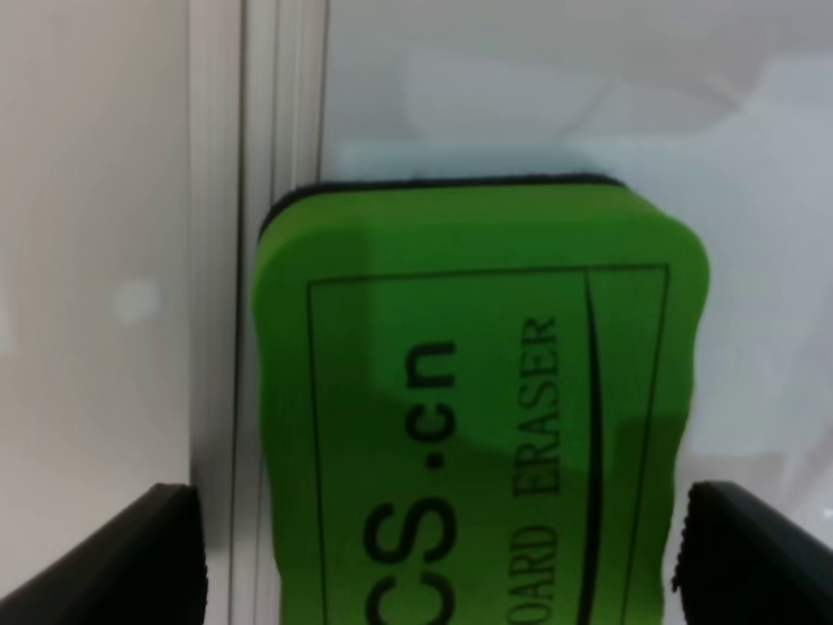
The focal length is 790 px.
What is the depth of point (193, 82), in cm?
10.1
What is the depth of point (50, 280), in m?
0.111
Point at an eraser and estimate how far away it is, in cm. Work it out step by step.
Position in the image: (475, 417)
Edges: (259, 400), (690, 400)
Span in pixels = 690 - 259 = 431 px
True span ≈ 5.7 cm
Distance from the camera = focal length * true span / span in pixels = 790 * 5.7 / 431 = 10.4 cm
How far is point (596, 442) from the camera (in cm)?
10.8
